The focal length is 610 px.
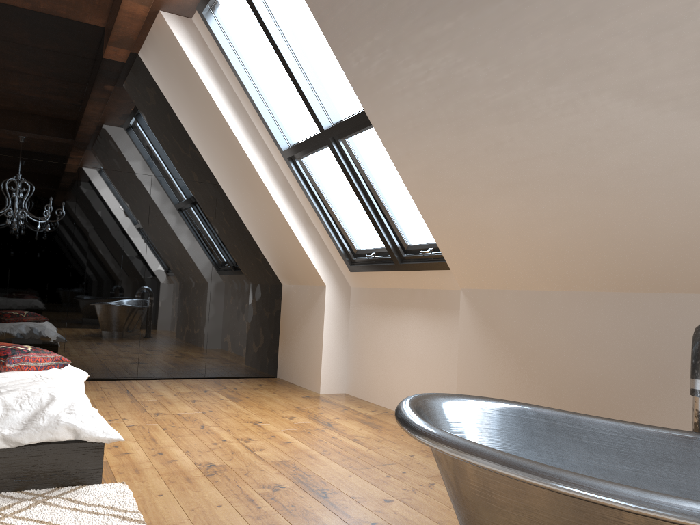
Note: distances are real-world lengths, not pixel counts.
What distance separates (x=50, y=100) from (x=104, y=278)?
171cm

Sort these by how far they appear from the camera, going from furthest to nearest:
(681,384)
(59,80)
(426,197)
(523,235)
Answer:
(59,80) > (426,197) > (523,235) > (681,384)

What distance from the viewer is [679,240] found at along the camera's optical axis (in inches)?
96.0

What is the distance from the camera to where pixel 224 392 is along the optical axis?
5425mm

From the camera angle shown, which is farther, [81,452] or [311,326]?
[311,326]

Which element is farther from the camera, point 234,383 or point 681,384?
point 234,383

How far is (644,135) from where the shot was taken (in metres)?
2.29

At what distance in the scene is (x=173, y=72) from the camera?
18.2ft

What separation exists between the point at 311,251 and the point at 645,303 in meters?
3.33

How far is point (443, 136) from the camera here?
10.4 ft

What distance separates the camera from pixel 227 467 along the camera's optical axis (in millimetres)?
3116

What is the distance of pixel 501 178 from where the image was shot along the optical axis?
302 cm

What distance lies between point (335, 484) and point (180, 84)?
13.3ft

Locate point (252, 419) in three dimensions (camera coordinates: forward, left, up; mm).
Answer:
(4331, 696, -1121)

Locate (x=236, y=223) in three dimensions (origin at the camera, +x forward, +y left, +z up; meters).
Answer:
(6.38, 1.20, 0.41)

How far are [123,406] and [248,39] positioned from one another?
296 centimetres

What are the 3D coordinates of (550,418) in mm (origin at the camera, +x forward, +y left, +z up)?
(2035, -674, -524)

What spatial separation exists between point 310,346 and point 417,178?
274 cm

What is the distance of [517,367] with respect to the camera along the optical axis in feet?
11.1

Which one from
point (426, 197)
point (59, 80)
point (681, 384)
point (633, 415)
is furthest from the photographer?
point (59, 80)

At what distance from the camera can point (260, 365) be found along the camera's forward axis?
6.47m

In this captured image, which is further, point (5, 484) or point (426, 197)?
point (426, 197)

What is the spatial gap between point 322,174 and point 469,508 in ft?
12.4
